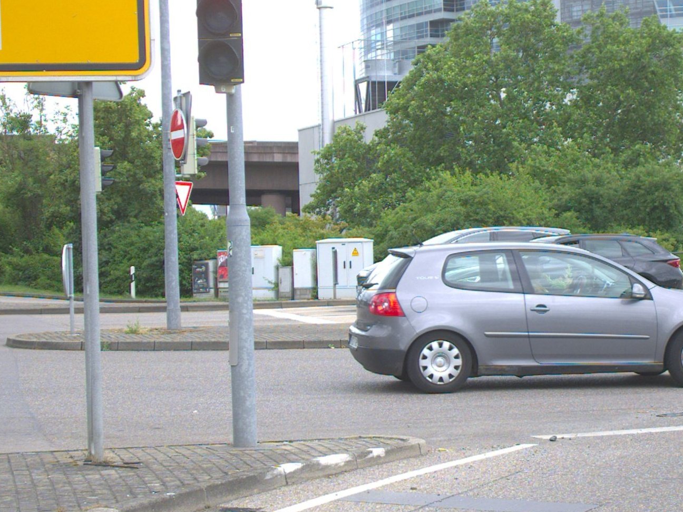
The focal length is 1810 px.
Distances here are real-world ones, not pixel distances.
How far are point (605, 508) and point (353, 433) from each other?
454 centimetres

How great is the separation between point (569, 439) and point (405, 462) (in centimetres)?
212

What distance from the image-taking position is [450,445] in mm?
13540

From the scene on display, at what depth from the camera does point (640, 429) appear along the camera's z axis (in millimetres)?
14419

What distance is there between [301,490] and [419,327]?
6.65m

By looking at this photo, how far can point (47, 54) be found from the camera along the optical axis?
1111cm

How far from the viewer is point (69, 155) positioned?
6074cm

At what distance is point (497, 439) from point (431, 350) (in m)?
3.50

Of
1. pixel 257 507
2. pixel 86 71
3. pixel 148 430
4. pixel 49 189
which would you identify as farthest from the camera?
pixel 49 189

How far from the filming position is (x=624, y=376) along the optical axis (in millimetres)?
17510

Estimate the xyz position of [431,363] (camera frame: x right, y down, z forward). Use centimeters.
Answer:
(86, 102, 1723)

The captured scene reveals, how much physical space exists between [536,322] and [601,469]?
5.53 meters

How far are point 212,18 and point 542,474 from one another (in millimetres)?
3621

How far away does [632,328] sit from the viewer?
1744 centimetres

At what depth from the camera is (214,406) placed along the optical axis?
16650mm

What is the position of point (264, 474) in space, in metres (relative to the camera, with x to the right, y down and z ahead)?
(-0.45, 1.28, 10.59)

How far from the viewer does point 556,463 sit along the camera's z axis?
12253mm

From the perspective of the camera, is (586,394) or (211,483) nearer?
(211,483)

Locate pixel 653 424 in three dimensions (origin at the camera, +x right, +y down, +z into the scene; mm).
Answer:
(2563, 1371, 14768)

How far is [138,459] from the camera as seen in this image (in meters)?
11.7

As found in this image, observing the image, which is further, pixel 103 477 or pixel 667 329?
pixel 667 329

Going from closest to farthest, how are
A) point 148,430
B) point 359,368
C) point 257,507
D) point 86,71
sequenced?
1. point 257,507
2. point 86,71
3. point 148,430
4. point 359,368

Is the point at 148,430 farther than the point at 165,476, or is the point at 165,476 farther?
the point at 148,430
